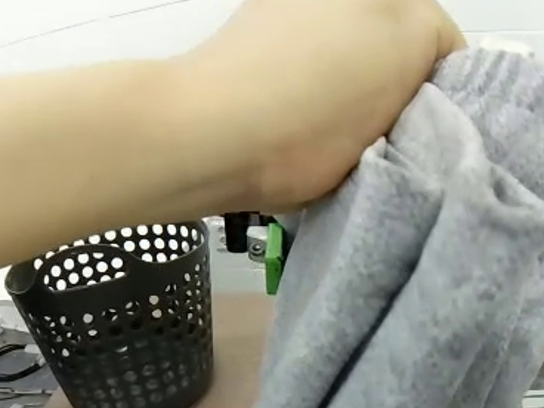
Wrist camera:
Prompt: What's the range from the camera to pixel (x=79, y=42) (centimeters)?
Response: Approx. 177.5 cm.

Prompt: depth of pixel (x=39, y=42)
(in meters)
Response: Approx. 1.801 m.

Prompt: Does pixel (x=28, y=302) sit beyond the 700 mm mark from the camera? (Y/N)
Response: N.

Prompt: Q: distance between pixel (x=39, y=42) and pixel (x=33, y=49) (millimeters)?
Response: Approx. 38 mm.

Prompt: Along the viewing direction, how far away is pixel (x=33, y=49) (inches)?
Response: Approx. 71.4 in.

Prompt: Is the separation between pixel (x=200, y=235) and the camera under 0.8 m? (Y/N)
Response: Y.

